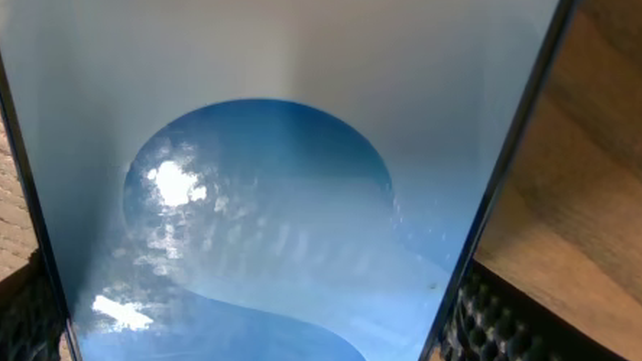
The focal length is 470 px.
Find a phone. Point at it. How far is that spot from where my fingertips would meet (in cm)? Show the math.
Where the fingertips would meet: pixel (251, 286), depth ~ 9.5 cm
Phone: pixel (271, 38), depth ~ 6.6 cm
Forward = object depth - fingertip depth = 6.6 - 9.5 = -2.9 cm
Right of the fingertips ~ 0.3 cm
Down from the fingertips ~ -4.5 cm
Total distance = sqrt(forward**2 + right**2 + down**2) = sqrt((-2.9)**2 + 0.3**2 + (-4.5)**2) = 5.4 cm
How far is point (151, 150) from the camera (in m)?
0.075
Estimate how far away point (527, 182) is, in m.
0.085
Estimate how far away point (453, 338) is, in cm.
9.5
